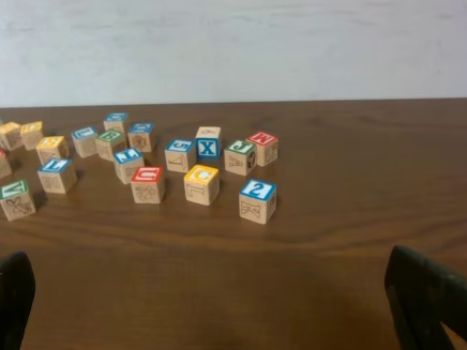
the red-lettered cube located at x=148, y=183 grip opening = 3.5 centimeters
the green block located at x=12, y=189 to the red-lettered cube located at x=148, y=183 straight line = 15.0 centimeters
